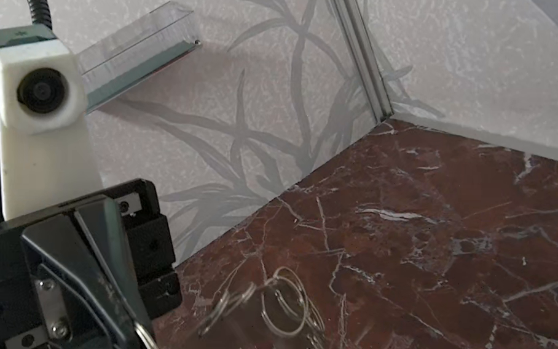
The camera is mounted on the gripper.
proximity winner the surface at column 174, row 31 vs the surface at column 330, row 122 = The surface at column 174, row 31
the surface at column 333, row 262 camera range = 0.637 m
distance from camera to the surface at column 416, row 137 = 0.810 m
